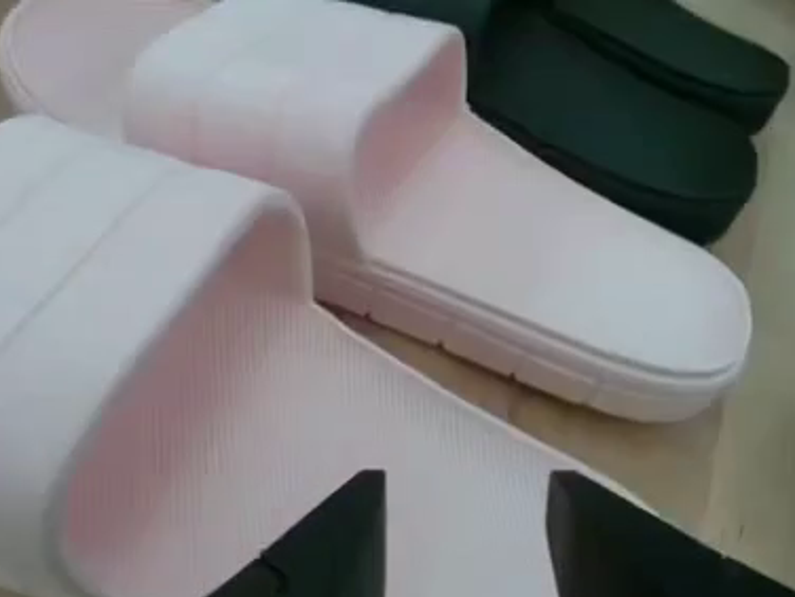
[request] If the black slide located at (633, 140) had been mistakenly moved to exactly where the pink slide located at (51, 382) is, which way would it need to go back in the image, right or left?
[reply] Right
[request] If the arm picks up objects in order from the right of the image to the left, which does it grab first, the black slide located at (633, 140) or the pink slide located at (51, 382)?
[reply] The black slide
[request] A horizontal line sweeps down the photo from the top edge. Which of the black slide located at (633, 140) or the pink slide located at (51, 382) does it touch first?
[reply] The black slide
